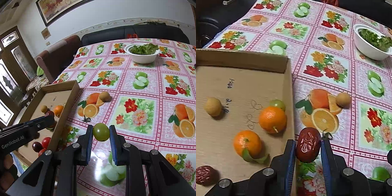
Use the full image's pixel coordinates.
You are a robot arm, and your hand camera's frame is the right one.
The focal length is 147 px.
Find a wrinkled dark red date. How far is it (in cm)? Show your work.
Position in the image: (308, 144)
Edge pixels: (306, 163), (311, 127)
Span in pixels = √((311 − 306)² + (163 − 127)²) = 36 px
Real span ≈ 3.1 cm
Depth = focal length × real span / span in pixels = 147 × 3.1 / 36 = 12.7 cm
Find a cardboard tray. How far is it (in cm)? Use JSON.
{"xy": [239, 58], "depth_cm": 23.6}
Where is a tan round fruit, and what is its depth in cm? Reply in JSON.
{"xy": [213, 106], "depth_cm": 17.1}
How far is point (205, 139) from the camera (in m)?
0.16
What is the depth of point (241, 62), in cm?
24.4
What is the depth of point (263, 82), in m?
0.24
